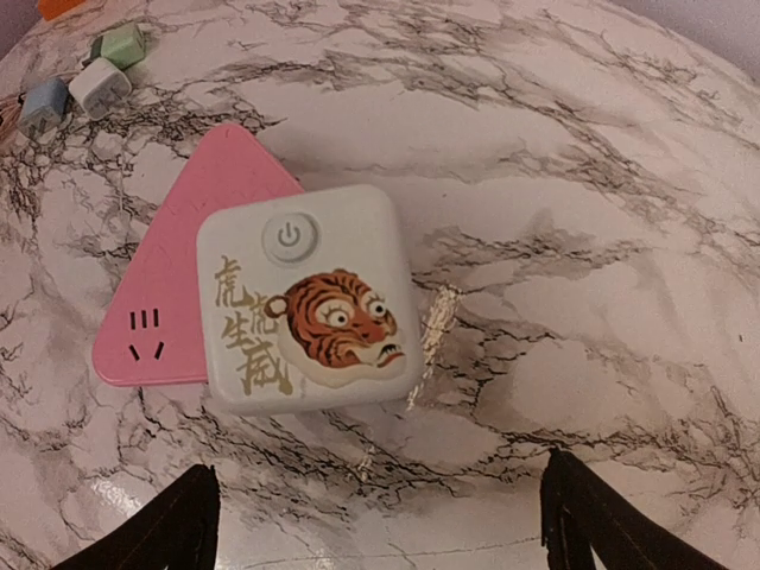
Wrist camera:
The gripper needs to line up with the pink power strip; what side-to-side move does that take? Answer in m. Reply in plain English.
0.096 m left, approximately.
Advance the TCP 0.028 m along its approach direction: would it remain short of the pink power strip?
yes
